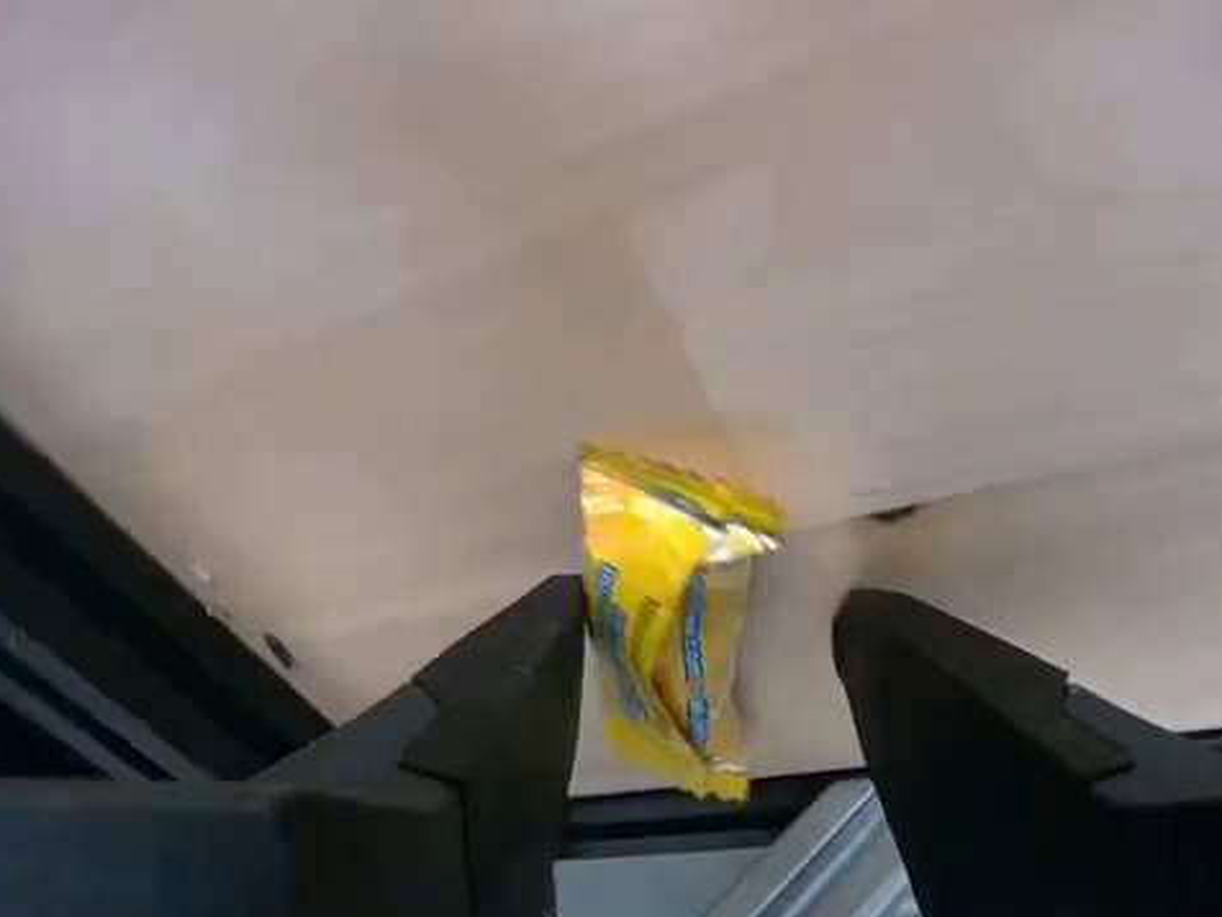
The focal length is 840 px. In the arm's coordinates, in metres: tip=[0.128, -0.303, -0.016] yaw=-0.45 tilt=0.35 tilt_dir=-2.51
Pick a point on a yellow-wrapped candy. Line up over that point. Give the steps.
Yellow-wrapped candy: at (676, 527)
Going straight down, the gripper lands at: (726, 615)
Error right in the image: about -0.006 m
Error up in the image: about 0.020 m
Image right, in the arm's axes = (cos(yaw), sin(yaw)) = (cos(-0.45), sin(-0.45)) = (0.900, -0.435)
Image up, in the arm's axes = (-sin(yaw), cos(yaw)) = (0.435, 0.900)
Move = error right * image right + error up * image up = -0.006 * (0.900, -0.435) + 0.020 * (0.435, 0.900) = (0.003, 0.021) m
Goal = tip + move = (0.128, -0.303) + (0.003, 0.021) = (0.131, -0.282) m
Distance to move = sqrt(0.003^2 + 0.021^2) = 0.021 m
Lined up to begin with (within 0.02 m)? 0.021 >= 0.02, so no
